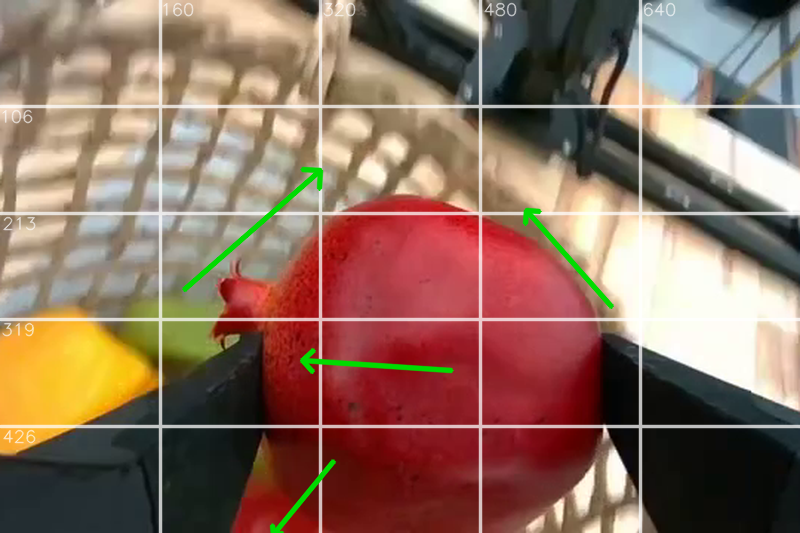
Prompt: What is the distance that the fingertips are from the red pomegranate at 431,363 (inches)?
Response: 1.0

